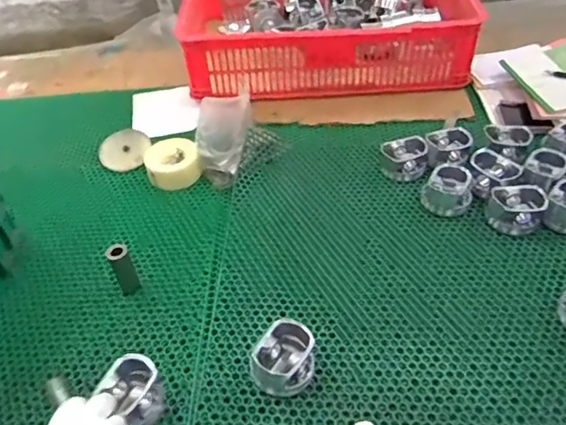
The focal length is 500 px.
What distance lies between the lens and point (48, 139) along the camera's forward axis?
1.05 metres

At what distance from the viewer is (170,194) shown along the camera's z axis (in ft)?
2.83

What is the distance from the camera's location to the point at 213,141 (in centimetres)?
85.1

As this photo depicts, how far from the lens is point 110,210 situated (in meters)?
0.84

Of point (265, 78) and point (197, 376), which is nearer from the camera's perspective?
point (197, 376)

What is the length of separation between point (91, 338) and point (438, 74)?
0.80 metres

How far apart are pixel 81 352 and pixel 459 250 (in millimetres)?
536

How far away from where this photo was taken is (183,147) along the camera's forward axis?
889 mm

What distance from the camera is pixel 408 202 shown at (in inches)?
32.00

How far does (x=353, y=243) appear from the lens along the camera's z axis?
0.76m

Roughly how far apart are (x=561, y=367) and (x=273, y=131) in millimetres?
580

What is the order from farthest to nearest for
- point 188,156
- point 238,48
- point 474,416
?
1. point 238,48
2. point 188,156
3. point 474,416

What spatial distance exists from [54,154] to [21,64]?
396 mm

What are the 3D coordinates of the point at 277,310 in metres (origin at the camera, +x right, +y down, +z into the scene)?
(-0.007, 0.131, 0.674)

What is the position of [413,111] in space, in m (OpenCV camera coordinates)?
(0.268, -0.208, 1.040)

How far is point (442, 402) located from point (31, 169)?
84.2cm

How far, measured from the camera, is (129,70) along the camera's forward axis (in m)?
1.17

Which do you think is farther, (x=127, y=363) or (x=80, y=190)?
(x=80, y=190)

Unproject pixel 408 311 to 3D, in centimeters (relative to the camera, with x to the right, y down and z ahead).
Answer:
(16.4, 12.9, 66.4)

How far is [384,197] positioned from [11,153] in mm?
769

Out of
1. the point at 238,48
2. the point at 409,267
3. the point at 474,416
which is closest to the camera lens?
the point at 474,416

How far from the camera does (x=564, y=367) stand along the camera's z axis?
595mm

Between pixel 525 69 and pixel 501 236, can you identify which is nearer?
pixel 501 236
